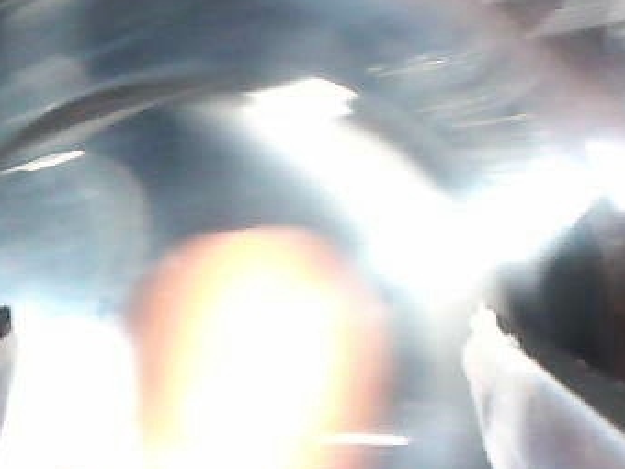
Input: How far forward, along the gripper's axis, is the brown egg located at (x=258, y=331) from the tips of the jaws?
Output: Around 0.8 in
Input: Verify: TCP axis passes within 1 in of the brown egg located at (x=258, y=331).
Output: Yes
